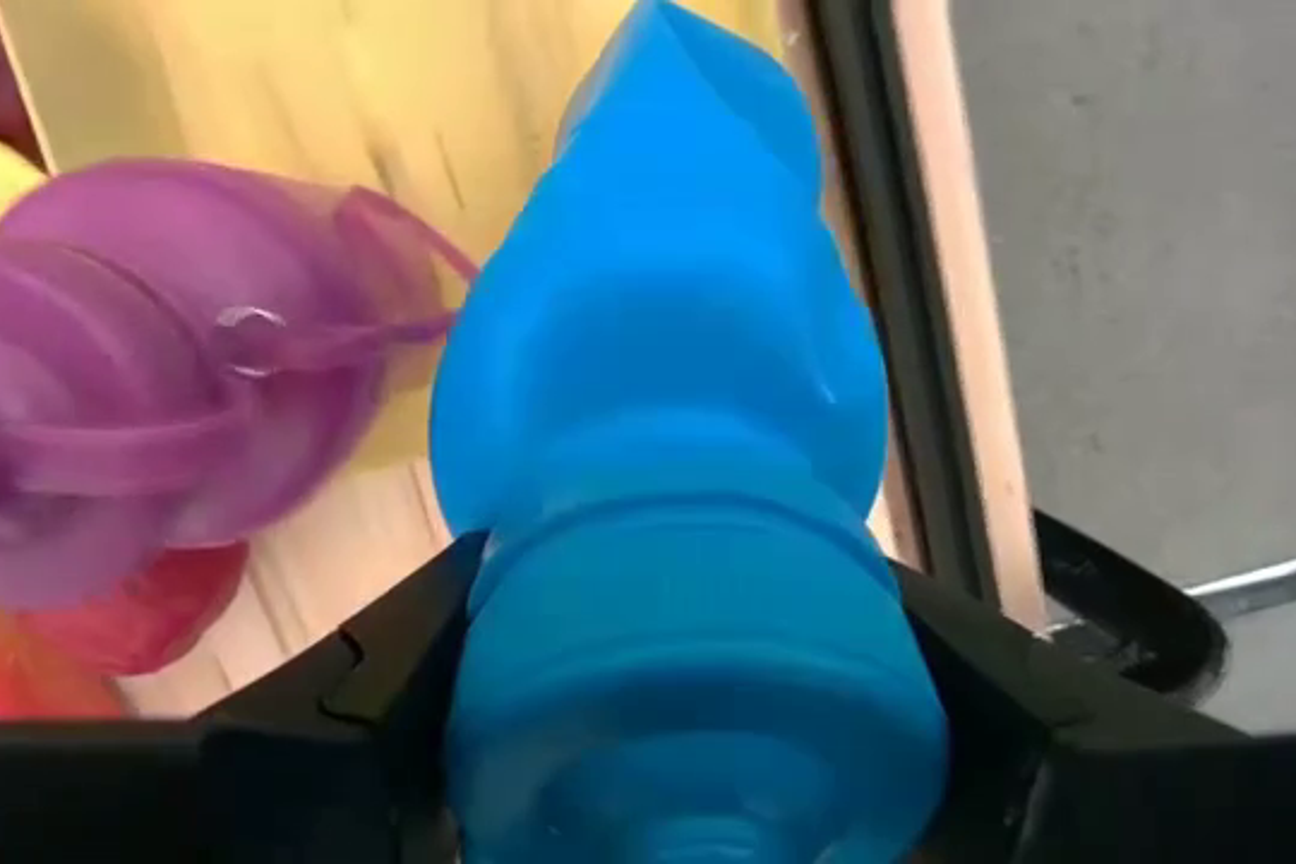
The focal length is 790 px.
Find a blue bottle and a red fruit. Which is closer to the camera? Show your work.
Blue bottle: pixel (694, 723), depth ≈ 6.3 cm
Red fruit: pixel (130, 632), depth ≈ 23.6 cm
Comparison: 6.3 < 23.6
Answer: blue bottle
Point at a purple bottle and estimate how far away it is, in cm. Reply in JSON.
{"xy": [104, 375], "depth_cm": 9.4}
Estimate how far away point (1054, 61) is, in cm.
109.1
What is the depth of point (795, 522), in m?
0.07
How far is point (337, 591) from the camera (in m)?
0.30
